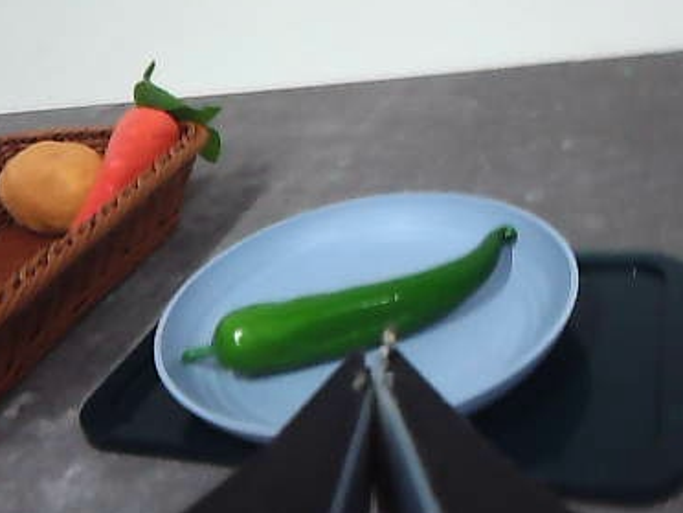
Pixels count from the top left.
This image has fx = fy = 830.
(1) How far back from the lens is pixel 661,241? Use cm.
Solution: 42.8
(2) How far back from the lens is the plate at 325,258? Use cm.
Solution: 45.8
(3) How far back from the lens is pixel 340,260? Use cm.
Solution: 45.5
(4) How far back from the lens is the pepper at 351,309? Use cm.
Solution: 37.7
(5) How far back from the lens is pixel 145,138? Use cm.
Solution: 52.6
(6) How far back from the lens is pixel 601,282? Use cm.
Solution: 40.5
